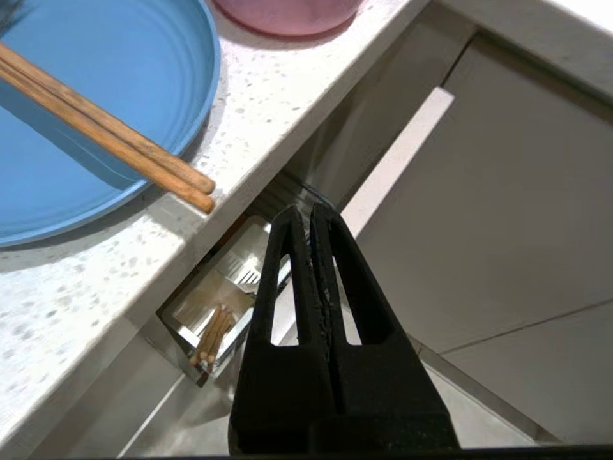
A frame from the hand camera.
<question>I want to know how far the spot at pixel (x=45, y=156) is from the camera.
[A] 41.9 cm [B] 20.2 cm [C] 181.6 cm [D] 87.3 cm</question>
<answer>[B]</answer>
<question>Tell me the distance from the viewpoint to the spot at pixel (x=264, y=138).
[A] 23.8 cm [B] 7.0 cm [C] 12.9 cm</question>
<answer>[A]</answer>
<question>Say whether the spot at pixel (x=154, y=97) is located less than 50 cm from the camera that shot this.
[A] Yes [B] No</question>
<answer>[A]</answer>
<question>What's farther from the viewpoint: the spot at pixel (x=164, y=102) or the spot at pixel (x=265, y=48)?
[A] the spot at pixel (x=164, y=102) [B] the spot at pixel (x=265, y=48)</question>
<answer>[B]</answer>
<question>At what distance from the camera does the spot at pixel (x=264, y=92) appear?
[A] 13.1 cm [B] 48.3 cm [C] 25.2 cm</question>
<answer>[C]</answer>
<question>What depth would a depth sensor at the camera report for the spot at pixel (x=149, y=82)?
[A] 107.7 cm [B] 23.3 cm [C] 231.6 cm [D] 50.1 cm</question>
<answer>[B]</answer>
